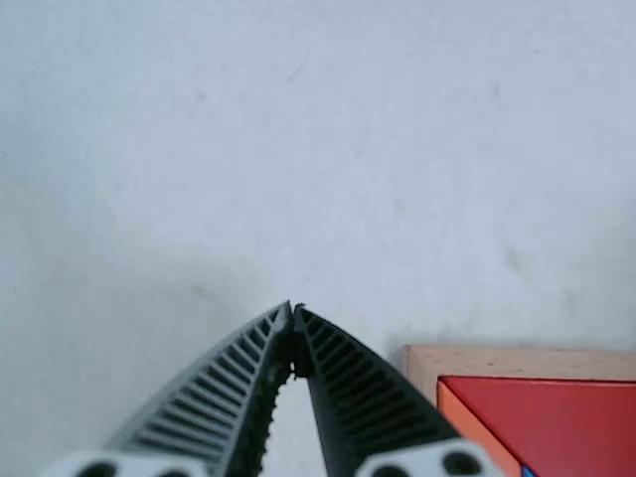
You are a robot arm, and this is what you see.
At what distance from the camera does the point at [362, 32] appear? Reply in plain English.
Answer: Approximately 19.1 centimeters.
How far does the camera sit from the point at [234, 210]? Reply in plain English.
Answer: That's 16.7 centimeters.
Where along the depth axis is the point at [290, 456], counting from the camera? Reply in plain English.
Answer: Close to 14.5 centimeters.
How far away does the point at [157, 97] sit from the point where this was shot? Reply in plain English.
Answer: Estimated at 17.9 centimeters.
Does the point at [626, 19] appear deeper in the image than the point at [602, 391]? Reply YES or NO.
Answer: YES
